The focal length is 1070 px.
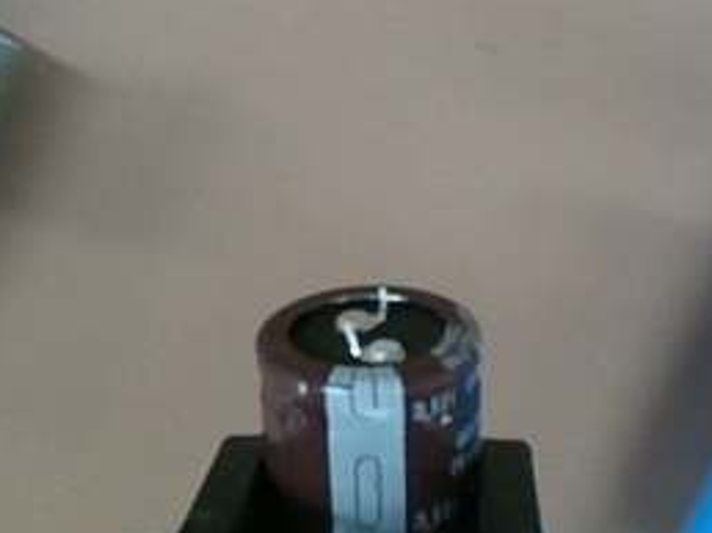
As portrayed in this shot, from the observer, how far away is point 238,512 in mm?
145

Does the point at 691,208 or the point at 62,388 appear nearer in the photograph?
the point at 691,208

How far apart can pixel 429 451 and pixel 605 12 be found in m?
0.169

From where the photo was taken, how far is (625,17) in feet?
0.906

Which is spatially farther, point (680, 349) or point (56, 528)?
point (56, 528)

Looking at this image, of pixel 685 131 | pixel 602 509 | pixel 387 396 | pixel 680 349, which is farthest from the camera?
pixel 602 509

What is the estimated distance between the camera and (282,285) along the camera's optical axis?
1.026ft

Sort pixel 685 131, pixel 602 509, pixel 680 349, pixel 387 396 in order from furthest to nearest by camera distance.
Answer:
pixel 602 509, pixel 680 349, pixel 685 131, pixel 387 396

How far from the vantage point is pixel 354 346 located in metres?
0.153

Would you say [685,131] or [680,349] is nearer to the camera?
[685,131]

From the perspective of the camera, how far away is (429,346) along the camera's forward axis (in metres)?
0.151

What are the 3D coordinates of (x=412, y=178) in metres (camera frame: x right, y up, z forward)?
(0.016, 0.025, 0.298)

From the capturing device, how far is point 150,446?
0.335 metres

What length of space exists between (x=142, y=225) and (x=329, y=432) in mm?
177

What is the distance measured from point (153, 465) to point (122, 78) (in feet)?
0.389

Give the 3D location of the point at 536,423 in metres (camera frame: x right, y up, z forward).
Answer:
(0.054, -0.046, 0.321)

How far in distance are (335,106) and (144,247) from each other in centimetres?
6.9

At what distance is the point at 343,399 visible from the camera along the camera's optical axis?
0.143 meters

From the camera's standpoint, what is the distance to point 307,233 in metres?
0.306

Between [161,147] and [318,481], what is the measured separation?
0.563 feet

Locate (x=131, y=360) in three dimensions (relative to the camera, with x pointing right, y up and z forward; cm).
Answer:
(-6.5, -2.7, 32.6)

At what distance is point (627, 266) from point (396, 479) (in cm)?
17.3

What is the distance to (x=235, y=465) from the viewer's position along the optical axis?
0.517 feet
